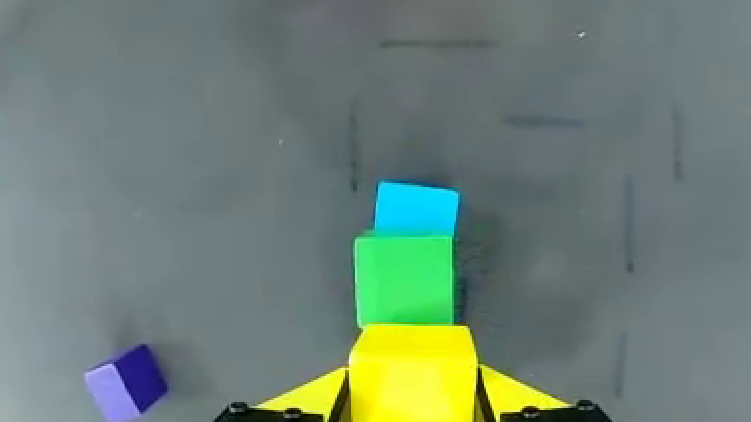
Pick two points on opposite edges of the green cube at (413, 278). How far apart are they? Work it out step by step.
Physical span ≈ 3.0 cm
Opposite edges: (355, 278), (455, 278)
Apparent span = 455 - 355 = 100 px
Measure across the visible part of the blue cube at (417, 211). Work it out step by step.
Physical span ≈ 2.9 cm
Opposite edges: (377, 206), (456, 216)
Apparent span = sqrt((456 - 377)^2 + (216 - 206)^2) = 80 px
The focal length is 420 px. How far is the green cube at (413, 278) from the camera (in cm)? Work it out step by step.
Distance = focal length * physical span / apparent span = 420 * 3.0 / 100 = 12.6 cm
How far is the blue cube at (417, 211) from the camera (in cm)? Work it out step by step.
Distance = focal length * physical span / apparent span = 420 * 2.9 / 80 = 15.2 cm
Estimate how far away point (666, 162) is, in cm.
18.7
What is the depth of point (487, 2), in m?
0.180
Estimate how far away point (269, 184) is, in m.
0.181
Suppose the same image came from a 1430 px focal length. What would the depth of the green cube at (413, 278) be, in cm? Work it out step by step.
Distance = focal length * physical span / apparent span = 1430 * 3.0 / 100 = 42.9 cm
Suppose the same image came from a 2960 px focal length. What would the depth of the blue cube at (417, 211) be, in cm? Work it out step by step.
Distance = focal length * physical span / apparent span = 2960 * 2.9 / 80 = 107.3 cm
